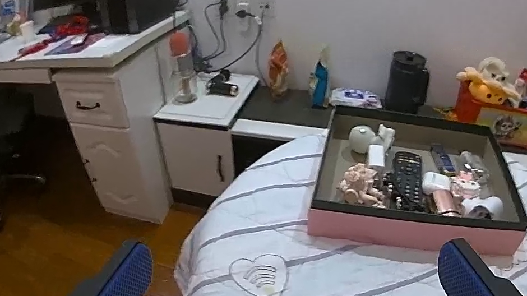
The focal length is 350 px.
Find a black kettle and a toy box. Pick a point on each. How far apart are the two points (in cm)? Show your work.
Black kettle: pixel (407, 80), depth ≈ 118.7 cm
Toy box: pixel (333, 217), depth ≈ 39.6 cm
Difference in the image plane ≈ 48.0 cm
Depth difference = 118.7 - 39.6 = 79.1 cm
Total distance = √(difference in the image plane² + depth difference²) = √(48.0² + 79.1²) = 92.5 cm
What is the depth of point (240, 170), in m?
1.310
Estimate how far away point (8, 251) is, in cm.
110.3
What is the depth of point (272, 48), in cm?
138.1
